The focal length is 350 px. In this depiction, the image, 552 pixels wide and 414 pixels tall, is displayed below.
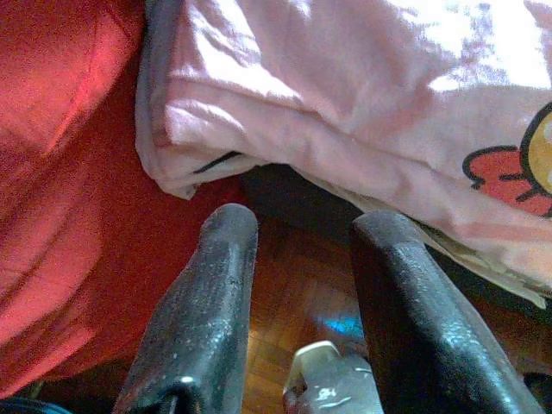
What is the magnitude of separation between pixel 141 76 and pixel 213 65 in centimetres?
14.1

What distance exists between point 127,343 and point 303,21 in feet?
1.384

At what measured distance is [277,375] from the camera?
1.862 ft

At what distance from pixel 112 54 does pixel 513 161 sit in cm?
26.2

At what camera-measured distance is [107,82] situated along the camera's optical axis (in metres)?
0.234

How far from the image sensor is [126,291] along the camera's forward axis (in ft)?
1.296

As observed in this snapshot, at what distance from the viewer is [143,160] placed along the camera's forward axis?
14.45 inches

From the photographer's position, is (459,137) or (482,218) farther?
(482,218)

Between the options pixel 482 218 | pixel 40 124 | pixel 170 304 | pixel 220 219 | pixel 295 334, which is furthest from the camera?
pixel 295 334

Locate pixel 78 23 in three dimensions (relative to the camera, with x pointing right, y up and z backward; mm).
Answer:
(-111, 101, -195)

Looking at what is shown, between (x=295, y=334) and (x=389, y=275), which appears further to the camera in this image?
(x=295, y=334)

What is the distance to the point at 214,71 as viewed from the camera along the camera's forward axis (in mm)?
223

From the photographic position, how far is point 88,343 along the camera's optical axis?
1.233 feet

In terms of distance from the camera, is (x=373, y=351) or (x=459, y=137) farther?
(x=459, y=137)

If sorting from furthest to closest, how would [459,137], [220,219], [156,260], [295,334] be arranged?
[295,334]
[156,260]
[459,137]
[220,219]

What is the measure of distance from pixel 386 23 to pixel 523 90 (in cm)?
7.9

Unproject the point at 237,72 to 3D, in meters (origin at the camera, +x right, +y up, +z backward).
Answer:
(-0.025, 0.083, -0.221)

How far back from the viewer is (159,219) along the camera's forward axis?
41.0 cm

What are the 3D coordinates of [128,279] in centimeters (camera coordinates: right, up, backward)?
(-16.5, -8.1, -38.9)

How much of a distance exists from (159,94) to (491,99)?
0.255 metres

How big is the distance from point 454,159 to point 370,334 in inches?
6.41

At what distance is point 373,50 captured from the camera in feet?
0.649

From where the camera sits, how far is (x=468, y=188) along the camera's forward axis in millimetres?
222
